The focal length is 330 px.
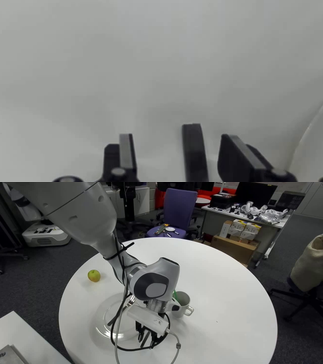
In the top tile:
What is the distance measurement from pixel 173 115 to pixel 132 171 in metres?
0.06

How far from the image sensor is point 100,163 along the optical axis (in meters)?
0.17

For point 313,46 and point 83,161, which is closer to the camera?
point 83,161

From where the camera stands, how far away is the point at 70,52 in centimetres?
18.2

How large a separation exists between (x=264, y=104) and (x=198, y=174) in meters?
0.05

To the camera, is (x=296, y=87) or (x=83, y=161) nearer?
(x=83, y=161)

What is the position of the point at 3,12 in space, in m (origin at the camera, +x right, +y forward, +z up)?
(-0.090, 0.181, 0.045)

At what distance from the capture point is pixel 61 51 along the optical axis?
0.595ft

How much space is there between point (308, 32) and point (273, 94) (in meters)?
0.04

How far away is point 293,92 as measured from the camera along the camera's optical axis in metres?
0.20

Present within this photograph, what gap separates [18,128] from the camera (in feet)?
0.55

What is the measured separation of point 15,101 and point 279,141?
0.479ft

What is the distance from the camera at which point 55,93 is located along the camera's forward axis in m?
0.18

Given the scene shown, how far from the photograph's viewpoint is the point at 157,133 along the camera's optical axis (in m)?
0.18

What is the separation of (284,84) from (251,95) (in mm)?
20

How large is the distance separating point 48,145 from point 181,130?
0.07 metres

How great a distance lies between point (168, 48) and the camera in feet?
0.63

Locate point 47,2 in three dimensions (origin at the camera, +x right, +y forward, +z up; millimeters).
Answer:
(-66, 186, 51)

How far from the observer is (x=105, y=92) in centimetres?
18.1

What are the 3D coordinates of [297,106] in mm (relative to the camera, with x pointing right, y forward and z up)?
(74, 196, -9)

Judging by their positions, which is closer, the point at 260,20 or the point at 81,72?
the point at 81,72
